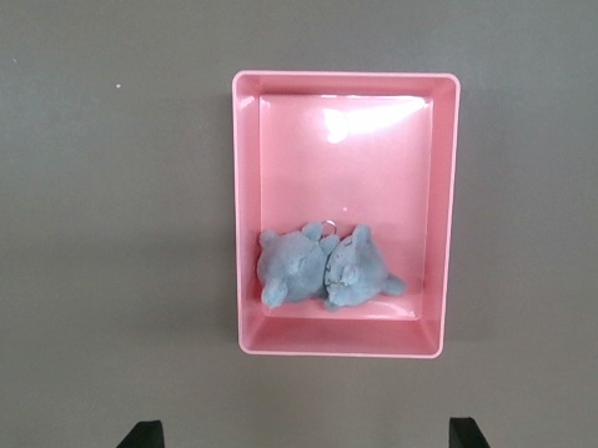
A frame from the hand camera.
[request] Say which is nearer to the lens: the toy at (317, 270) or the spot at pixel (210, 446). Tell me briefly.
[reply] The toy at (317, 270) is nearer.
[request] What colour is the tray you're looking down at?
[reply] Pink
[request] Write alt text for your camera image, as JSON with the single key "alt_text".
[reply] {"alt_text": "Top-down view of two fuzzy plush toys lying side by side in a rectangular plastic tray on a plain surface."}
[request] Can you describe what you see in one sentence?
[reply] I see two small plush toys resting together at one end of a shallow rectangular tray on a grey surface, with the dark tips of my gripper at the bottom edge of the view.
[request] Report the depth value at the spot at pixel (215, 137). In cm, please. Roughly is fine. Tell me briefly.
[reply] That's 64 centimetres.
